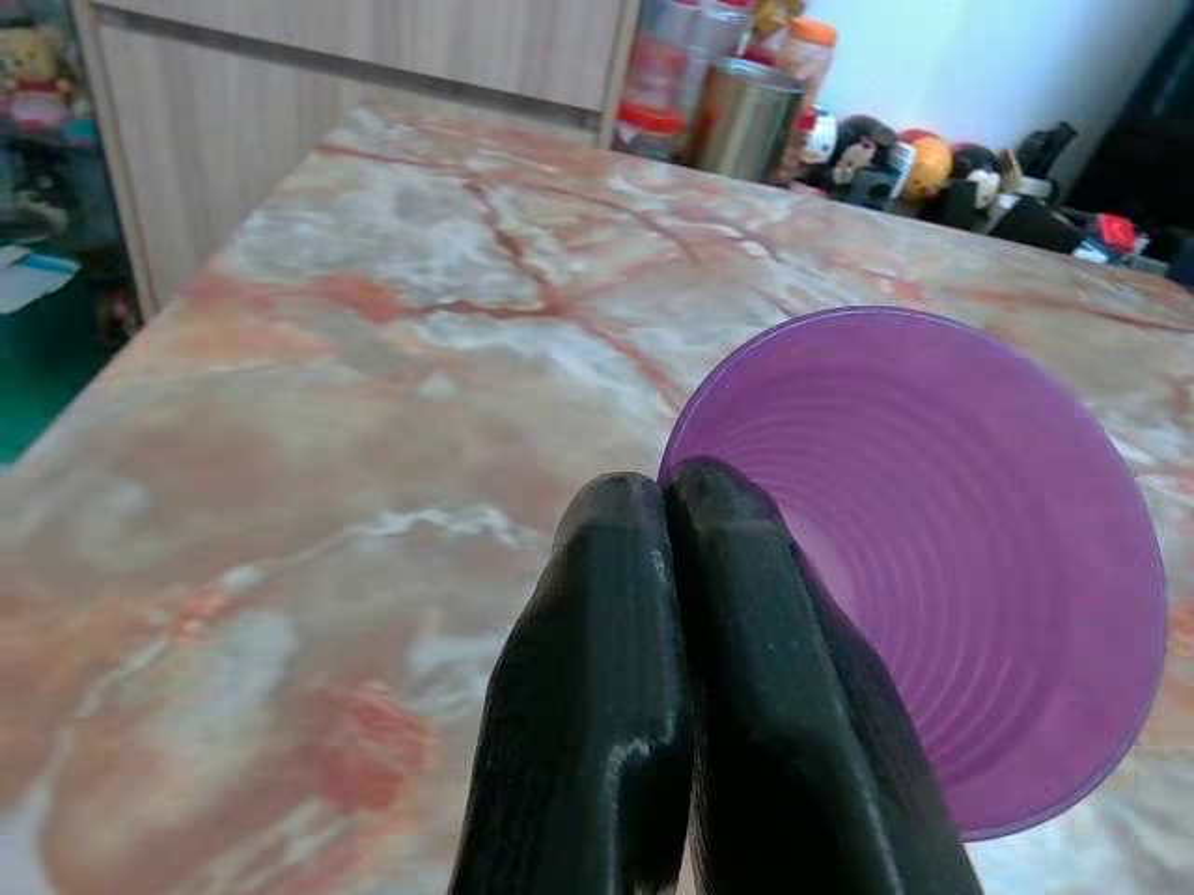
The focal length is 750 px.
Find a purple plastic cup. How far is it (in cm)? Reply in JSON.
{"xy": [959, 502], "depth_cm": 14.4}
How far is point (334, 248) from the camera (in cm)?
46.9
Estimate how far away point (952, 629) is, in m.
0.14
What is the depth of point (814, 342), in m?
0.13
